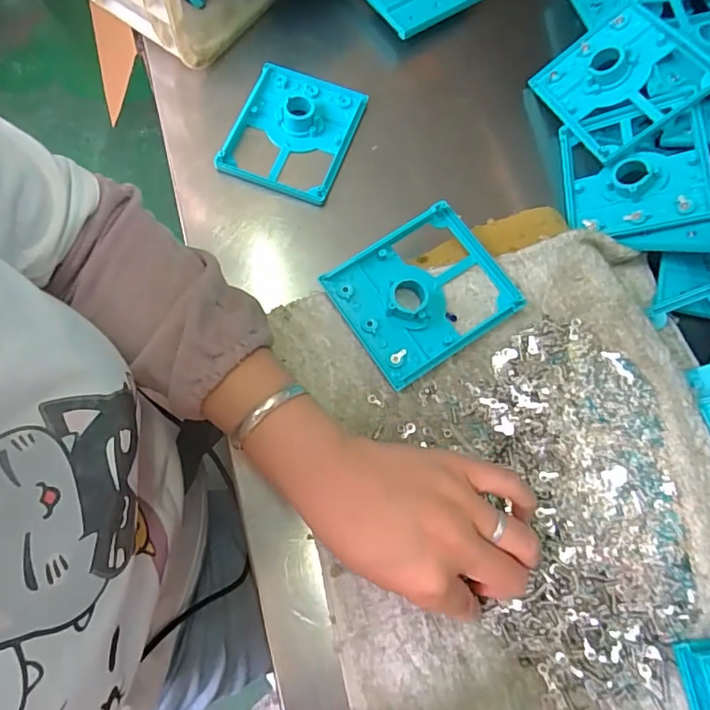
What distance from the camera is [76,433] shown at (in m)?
0.220

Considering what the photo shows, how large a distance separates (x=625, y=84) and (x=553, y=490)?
1.083 feet

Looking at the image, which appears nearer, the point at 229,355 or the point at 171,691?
the point at 229,355

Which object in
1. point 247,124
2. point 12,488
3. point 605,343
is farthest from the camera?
point 247,124

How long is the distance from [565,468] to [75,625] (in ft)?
0.953

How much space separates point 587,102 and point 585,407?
0.265 meters

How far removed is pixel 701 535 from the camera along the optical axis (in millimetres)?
357

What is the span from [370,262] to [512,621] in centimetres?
24.6

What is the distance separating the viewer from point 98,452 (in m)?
0.228

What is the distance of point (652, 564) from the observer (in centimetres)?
34.7

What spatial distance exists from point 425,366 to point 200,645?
0.329 m

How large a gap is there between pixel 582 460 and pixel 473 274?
5.64 inches

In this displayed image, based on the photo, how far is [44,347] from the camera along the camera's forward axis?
21.0 centimetres

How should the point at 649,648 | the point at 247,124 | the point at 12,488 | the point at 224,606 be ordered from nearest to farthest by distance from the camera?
the point at 12,488
the point at 649,648
the point at 247,124
the point at 224,606

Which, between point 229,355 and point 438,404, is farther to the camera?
point 438,404

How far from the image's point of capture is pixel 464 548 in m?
0.280

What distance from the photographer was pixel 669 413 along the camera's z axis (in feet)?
1.221

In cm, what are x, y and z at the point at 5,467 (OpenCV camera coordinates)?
(-13.8, 4.4, 19.7)

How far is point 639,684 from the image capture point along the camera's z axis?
33.7cm

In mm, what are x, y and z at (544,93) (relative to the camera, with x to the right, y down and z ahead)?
(168, -235, 470)

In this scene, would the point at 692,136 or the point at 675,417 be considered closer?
the point at 675,417

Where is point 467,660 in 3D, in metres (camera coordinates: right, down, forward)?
(0.065, 0.181, 0.335)

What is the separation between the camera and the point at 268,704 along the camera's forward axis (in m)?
0.957
